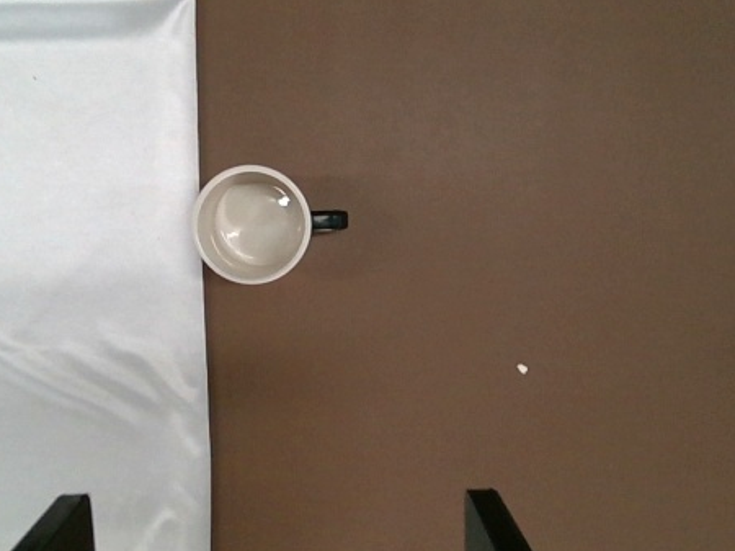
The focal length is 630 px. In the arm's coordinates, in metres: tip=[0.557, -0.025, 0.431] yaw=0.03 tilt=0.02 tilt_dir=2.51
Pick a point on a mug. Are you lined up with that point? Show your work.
Mug: pixel (252, 223)
Going straight down, the gripper lands at: (314, 287)
Error right in the picture ~ -0.055 m
Error up in the picture ~ 0.062 m
Picture right, in the arm's axes = (cos(yaw), sin(yaw)) = (cos(0.03), sin(0.03)) = (1.000, 0.030)
Picture up, in the arm's axes = (-sin(yaw), cos(yaw)) = (-0.030, 1.000)
Move = error right * picture right + error up * picture up = -0.055 * (1.000, 0.030) + 0.062 * (-0.030, 1.000) = (-0.057, 0.060) m
New position = tip + move = (0.557, -0.025) + (-0.057, 0.060) = (0.500, 0.035) m
Length of the move = sqrt((-0.057)**2 + 0.060**2) = 0.083 m
Lined up (within 0.02 m)? 0.083 >= 0.02, so no
